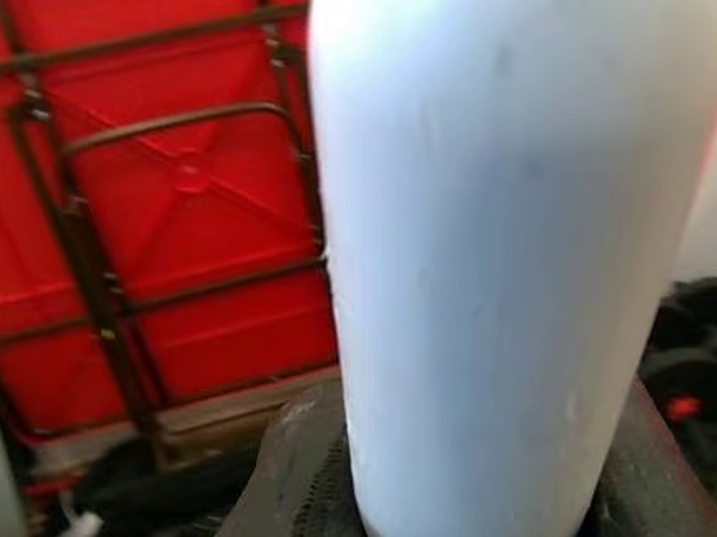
Prompt: ok so pixel x=416, y=522 and pixel x=197, y=145, which one is further away from the camera in this shot
Answer in a sentence.
Response: I'd go with pixel x=197, y=145.

Prompt: ok so pixel x=363, y=47 and pixel x=24, y=34, which one is further away from the camera in this shot
Answer in a sentence.
Response: I'd go with pixel x=24, y=34.

Prompt: For this image, determine the depth of pixel x=401, y=456. Answer in a sentence.
Response: It's about 6.1 cm away.

Prompt: What's the spatial distance between pixel x=24, y=34 and pixel x=316, y=494? Tell me briefly.
Response: Best guess: 99.6 cm.

Prompt: Pixel x=316, y=494 — depth? Answer in a sentence.
Response: It's about 6.6 cm away.

Prompt: Check whether the distance from the camera to pixel x=356, y=418 exceeds 10 cm. Answer yes or no.
Response: No.

Prompt: need distance pixel x=416, y=522 to pixel x=197, y=145
Answer in a sentence.
Response: That's roughly 98.8 cm.

